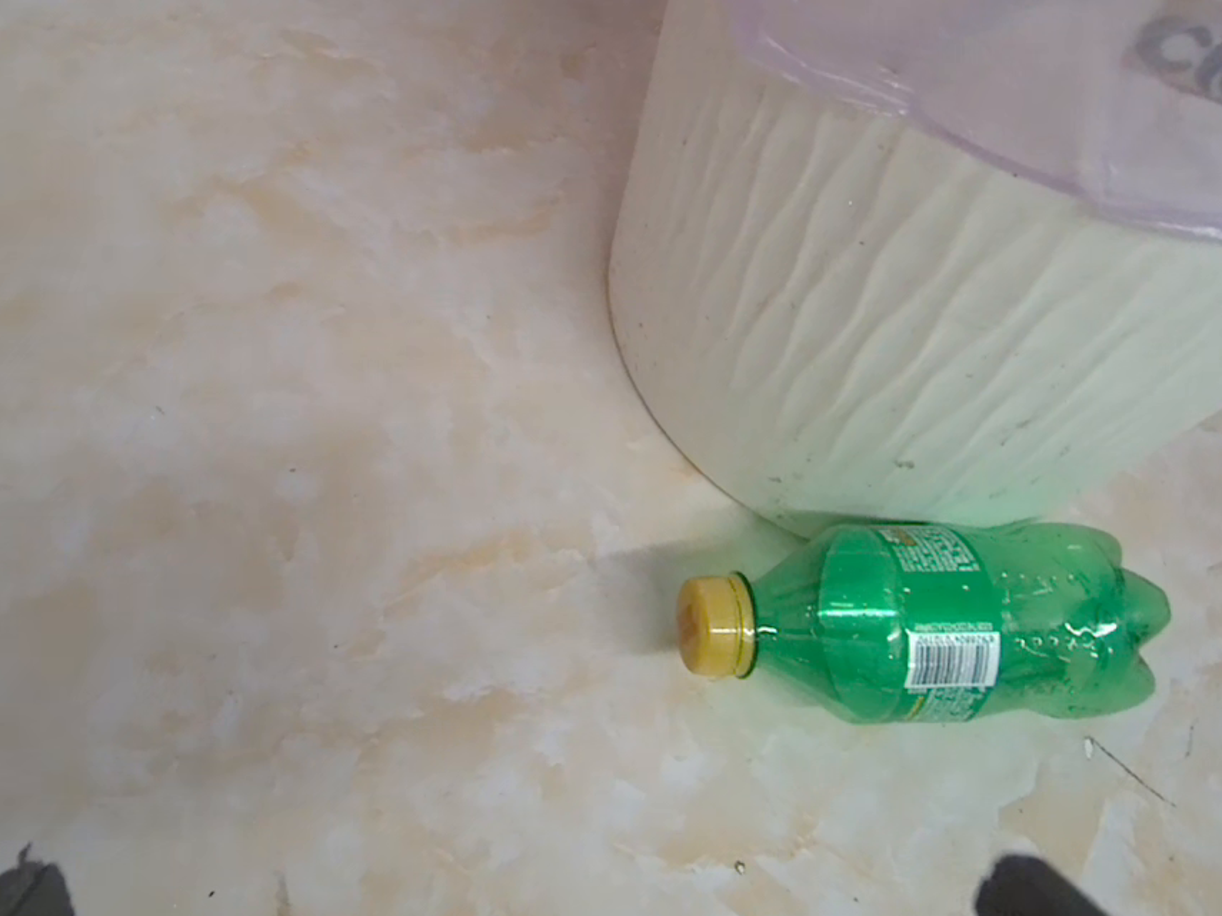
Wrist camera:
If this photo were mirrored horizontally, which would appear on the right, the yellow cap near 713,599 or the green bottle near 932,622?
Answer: the yellow cap
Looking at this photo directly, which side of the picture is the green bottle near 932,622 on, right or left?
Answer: right
